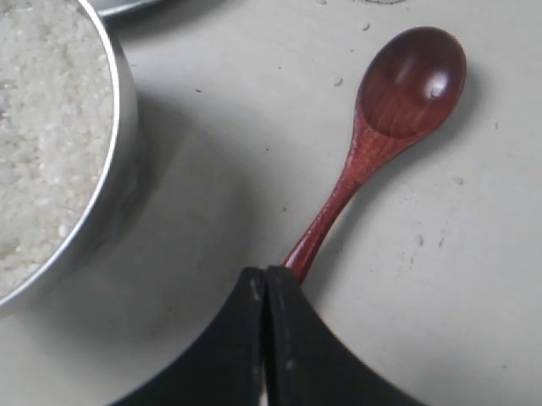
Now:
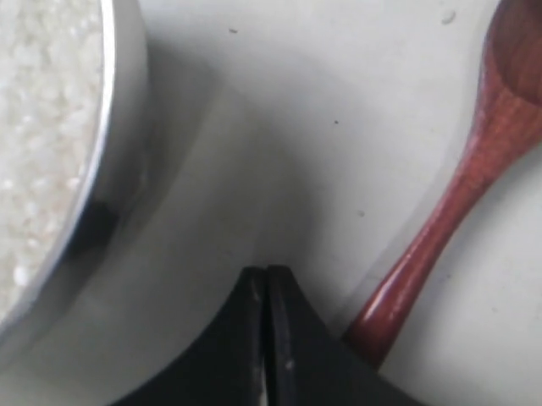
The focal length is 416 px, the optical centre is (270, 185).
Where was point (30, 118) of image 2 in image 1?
[70, 143]
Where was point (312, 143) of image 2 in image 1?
[251, 163]
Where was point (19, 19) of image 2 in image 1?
[64, 88]
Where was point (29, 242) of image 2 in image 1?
[68, 211]
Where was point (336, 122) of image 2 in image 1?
[267, 149]
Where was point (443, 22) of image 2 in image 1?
[334, 85]
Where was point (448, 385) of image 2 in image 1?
[340, 323]
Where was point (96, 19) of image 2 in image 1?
[109, 89]
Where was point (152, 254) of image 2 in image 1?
[141, 242]
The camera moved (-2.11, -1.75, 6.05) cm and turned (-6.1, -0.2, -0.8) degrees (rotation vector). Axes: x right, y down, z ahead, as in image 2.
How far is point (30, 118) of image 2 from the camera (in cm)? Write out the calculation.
In image 1: (70, 143)
Lens distortion: small
With the camera's turn undone = (70, 143) rotated by (6.1, 0.2, 0.8) degrees = (69, 95)
Disparity in x = 69 - 30 = 39 px
Pixels from centre = 69 - 270 = -201 px
Depth = (focal length * move right - pixels from centre * move ahead) / disparity = (416 * (-2.11) - (-201) * 6.05) / 39 = (-877.76 - (-1216.05)) / 39 = 338.29 / 39 = 8.7 cm
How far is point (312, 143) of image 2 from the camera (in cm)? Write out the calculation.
In image 1: (251, 163)
Lens distortion: small
With the camera's turn undone = (251, 163) rotated by (6.1, 0.2, 0.8) degrees = (253, 118)
Disparity in x = 253 - 312 = -59 px
Pixels from centre = 253 - 270 = -17 px
Depth = (focal length * move right - pixels from centre * move ahead) / disparity = (416 * (-2.11) - (-17) * 6.05) / (-59) = (-877.76 - (-102.85)) / (-59) = -774.91 / (-59) = 13.1 cm
